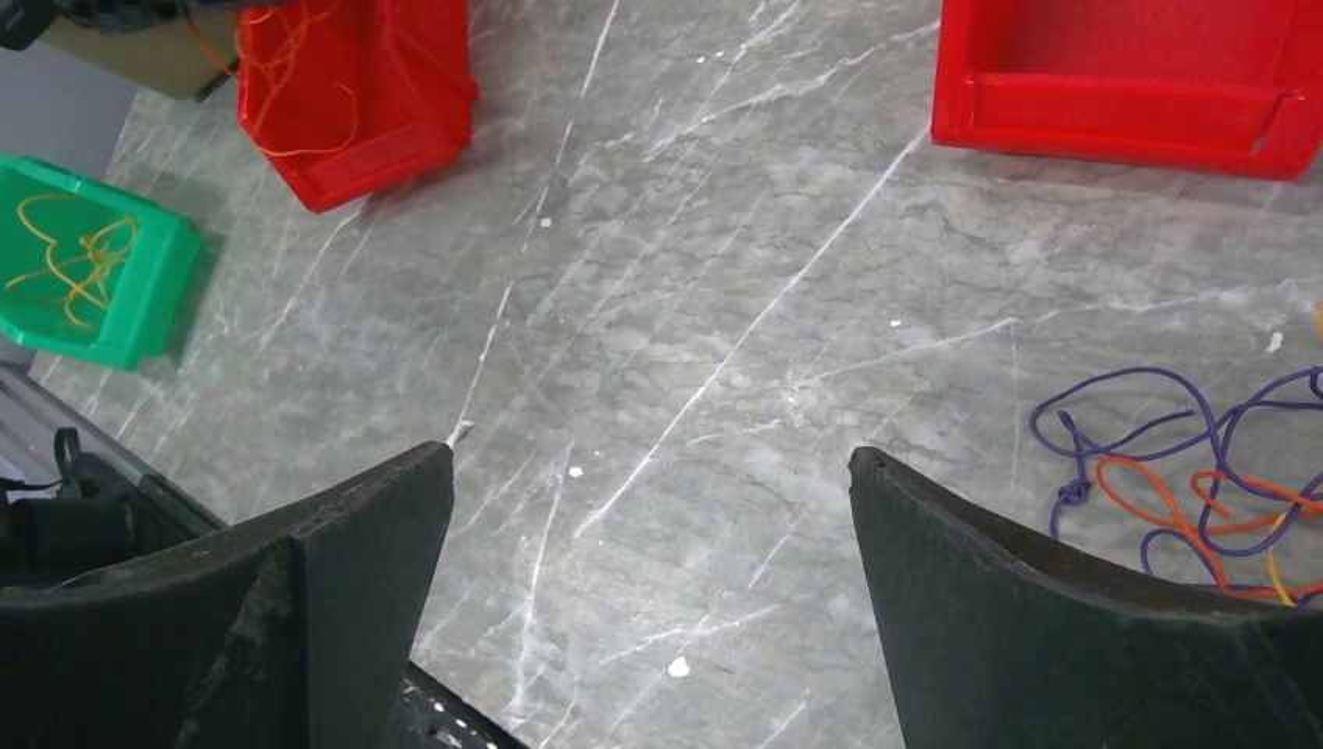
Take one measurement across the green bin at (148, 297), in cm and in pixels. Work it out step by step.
True size ≈ 12.5 cm
Edges: (66, 357), (106, 185)
Size in the image = √((106 - 66)² + (357 - 185)²) = 177 px
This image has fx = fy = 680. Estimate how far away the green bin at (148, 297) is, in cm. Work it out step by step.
Depth = focal length · true size / size in the image = 680 · 12.5 / 177 = 48.0 cm
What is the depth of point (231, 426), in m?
0.47
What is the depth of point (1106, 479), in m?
0.25
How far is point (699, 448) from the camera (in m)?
0.32
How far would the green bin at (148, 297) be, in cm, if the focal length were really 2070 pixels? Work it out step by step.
Depth = focal length · true size / size in the image = 2070 · 12.5 / 177 = 146.2 cm
